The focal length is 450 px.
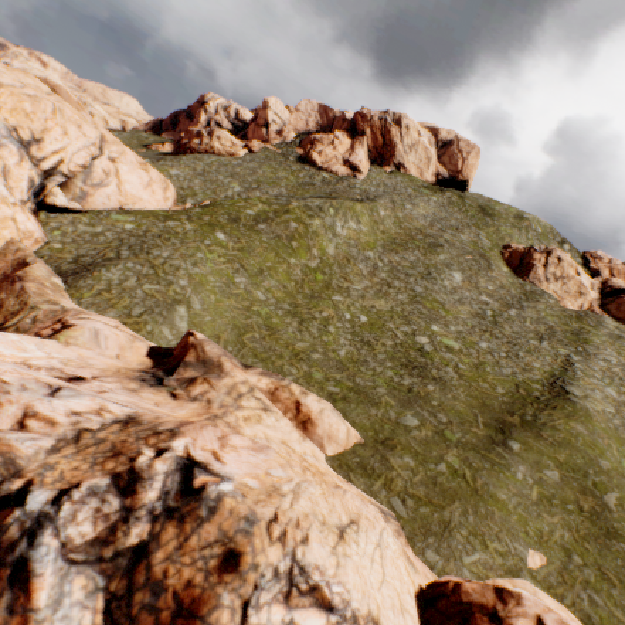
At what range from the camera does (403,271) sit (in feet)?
171

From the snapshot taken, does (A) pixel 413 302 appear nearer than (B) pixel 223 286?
No

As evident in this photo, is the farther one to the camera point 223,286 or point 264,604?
point 223,286

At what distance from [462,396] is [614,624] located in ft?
54.9

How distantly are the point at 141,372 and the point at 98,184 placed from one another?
2519 cm

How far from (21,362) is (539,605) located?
2106 cm

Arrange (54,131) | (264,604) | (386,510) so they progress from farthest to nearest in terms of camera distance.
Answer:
(54,131) > (386,510) > (264,604)

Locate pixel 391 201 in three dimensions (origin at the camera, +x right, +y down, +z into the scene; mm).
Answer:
(12969, -17458, 72086)

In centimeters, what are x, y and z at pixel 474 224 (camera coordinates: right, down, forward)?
(2753, -1478, 7460)

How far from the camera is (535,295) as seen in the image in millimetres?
55485

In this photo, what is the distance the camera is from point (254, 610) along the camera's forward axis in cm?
1001

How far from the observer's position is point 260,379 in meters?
25.3

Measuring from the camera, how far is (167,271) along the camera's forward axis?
34019 millimetres

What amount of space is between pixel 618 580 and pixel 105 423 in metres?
21.9

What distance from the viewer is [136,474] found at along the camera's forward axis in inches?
465

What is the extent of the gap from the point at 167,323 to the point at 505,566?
23189 mm

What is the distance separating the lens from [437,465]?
23444 millimetres

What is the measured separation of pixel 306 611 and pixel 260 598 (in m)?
1.19

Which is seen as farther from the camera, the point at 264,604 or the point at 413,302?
the point at 413,302

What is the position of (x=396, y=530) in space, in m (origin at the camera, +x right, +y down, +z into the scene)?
(3.61, 9.31, 18.53)

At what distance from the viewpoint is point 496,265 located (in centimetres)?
6211

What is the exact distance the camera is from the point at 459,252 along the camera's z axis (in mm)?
61325

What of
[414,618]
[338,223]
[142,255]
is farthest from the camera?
[338,223]
